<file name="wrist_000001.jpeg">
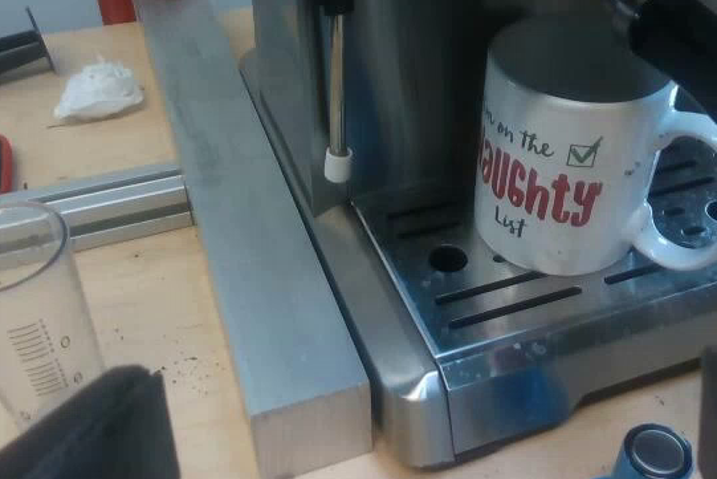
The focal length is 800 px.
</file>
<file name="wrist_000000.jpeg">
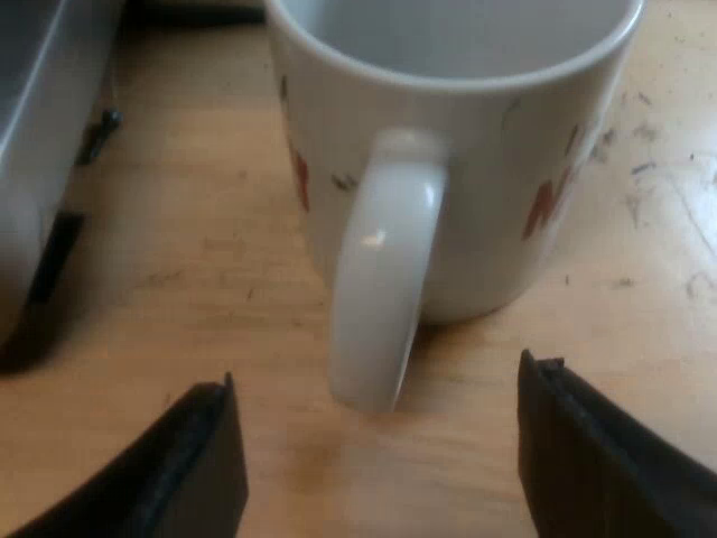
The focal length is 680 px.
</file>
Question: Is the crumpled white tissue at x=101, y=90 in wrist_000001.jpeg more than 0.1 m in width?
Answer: no

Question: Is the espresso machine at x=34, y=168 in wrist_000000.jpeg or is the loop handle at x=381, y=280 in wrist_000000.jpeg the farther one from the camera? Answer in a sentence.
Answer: Of the espresso machine at x=34, y=168 in wrist_000000.jpeg and the loop handle at x=381, y=280 in wrist_000000.jpeg, the more distant from the viewpoint is the espresso machine.

